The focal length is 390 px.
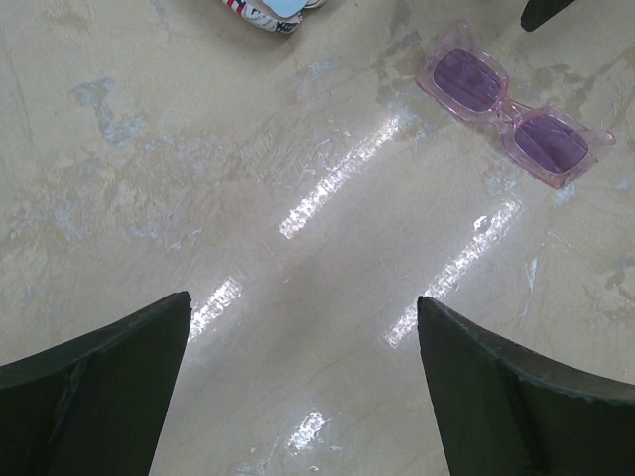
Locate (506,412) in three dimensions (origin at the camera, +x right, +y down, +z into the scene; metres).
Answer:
(0.037, 0.035, 0.078)

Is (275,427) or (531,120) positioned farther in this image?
(531,120)

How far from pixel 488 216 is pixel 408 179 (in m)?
0.067

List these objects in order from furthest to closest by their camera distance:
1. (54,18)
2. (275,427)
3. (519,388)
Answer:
(54,18) > (275,427) > (519,388)

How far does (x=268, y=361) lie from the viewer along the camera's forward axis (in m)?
0.277

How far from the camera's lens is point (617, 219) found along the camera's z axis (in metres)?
0.297

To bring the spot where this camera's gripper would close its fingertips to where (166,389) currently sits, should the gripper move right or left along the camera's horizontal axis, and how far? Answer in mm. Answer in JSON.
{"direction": "left", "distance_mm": 43}

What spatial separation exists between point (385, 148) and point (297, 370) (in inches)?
6.98

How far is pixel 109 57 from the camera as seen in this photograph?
292 millimetres

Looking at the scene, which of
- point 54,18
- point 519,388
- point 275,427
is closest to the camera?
point 519,388

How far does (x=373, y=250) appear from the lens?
0.287 m

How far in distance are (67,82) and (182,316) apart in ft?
0.835

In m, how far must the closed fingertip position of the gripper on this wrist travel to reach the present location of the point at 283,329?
0.139

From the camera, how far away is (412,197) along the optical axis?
0.292 meters

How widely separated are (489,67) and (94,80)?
30.6cm

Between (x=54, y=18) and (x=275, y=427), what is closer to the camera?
(x=275, y=427)

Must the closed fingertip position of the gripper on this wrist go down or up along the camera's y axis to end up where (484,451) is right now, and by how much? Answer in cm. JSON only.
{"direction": "down", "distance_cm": 2.4}

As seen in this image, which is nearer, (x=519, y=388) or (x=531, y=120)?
(x=519, y=388)

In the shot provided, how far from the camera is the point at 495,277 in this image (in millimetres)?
289

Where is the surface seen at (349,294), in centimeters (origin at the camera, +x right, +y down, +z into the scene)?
(1.9, 3.9, 28.4)

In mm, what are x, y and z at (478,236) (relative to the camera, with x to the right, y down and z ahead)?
(117, -4, 291)

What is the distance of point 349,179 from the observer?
29.1 cm

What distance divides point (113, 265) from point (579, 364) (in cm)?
35.2

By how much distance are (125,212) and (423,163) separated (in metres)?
0.225

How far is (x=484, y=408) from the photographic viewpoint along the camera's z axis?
8.8cm

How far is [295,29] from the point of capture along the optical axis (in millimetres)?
300

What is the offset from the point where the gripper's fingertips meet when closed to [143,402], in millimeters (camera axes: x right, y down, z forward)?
(-43, 21, -40)
